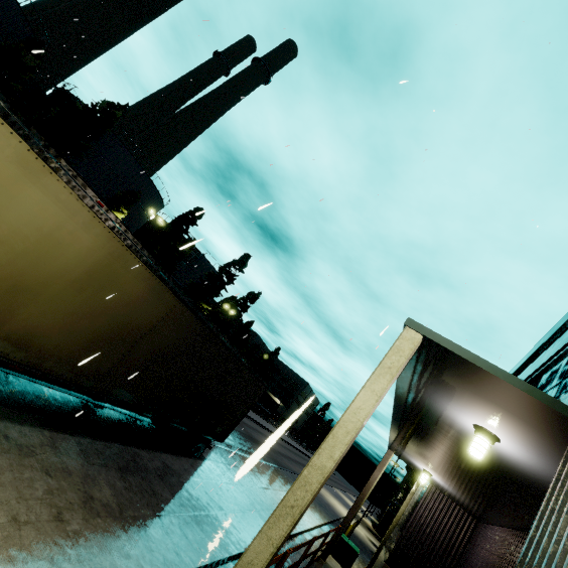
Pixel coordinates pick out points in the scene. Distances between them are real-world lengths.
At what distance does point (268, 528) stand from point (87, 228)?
16.0ft

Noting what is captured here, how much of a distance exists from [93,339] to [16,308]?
149 centimetres

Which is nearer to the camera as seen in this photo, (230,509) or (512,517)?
(512,517)

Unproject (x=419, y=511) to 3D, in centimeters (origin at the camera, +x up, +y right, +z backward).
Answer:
(-914, 549, -1289)

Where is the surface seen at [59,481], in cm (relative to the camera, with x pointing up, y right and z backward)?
(-326, -368, -551)

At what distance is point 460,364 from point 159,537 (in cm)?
638

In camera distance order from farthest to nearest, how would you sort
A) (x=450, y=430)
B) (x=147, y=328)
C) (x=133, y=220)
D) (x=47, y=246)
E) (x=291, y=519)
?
(x=133, y=220) > (x=147, y=328) > (x=450, y=430) > (x=47, y=246) > (x=291, y=519)

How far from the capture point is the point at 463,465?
25.0 feet

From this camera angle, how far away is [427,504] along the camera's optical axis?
1294 centimetres

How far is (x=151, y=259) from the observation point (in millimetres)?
6419

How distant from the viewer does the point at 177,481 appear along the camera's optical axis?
9014 mm

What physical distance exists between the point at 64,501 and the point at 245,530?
6.43 m

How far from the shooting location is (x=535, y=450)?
174 inches

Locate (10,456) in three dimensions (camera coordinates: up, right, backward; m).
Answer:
(-2.65, -4.18, -5.16)

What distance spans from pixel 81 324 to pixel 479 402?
21.9 ft

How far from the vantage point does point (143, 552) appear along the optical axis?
5.60 m

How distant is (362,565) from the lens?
1962 cm

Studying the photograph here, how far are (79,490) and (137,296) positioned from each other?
3.43 meters

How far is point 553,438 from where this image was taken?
151 inches

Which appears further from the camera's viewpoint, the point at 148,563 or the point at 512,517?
the point at 512,517

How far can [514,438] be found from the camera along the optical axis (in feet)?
15.1

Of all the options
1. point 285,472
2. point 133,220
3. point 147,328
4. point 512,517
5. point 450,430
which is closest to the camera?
point 450,430

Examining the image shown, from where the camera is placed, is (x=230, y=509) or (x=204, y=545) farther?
(x=230, y=509)
